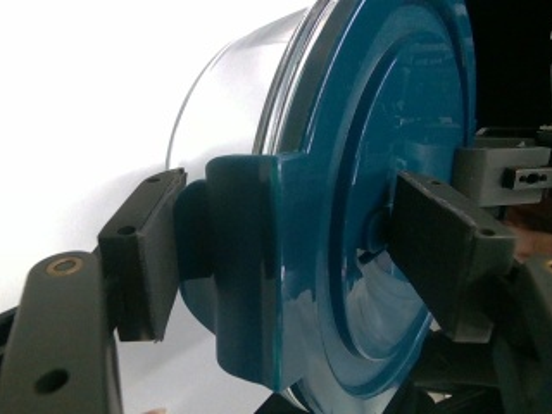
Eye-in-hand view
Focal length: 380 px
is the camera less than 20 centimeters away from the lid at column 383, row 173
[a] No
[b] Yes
[b]

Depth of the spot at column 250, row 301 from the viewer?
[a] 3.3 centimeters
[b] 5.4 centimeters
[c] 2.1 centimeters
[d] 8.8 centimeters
[d]

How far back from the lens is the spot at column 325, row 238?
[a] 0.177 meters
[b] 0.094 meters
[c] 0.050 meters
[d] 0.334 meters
[b]

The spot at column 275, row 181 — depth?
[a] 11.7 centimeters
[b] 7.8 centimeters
[b]

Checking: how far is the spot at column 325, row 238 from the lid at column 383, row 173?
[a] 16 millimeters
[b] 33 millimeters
[b]

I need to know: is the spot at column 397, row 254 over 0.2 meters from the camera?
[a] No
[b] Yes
[a]

